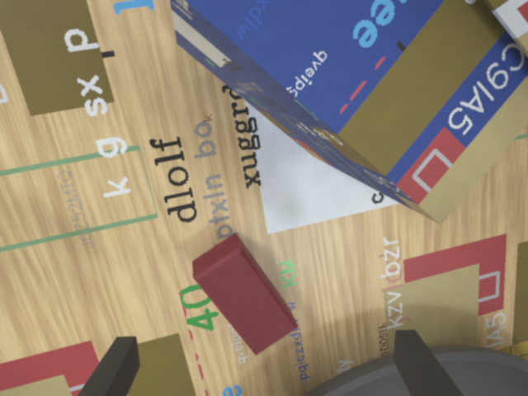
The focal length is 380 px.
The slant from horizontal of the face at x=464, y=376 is 0°.
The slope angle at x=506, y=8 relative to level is 44°.
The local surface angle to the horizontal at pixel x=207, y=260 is 90°.
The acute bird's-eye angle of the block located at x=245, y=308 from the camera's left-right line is 58°.
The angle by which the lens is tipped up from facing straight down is 20°.
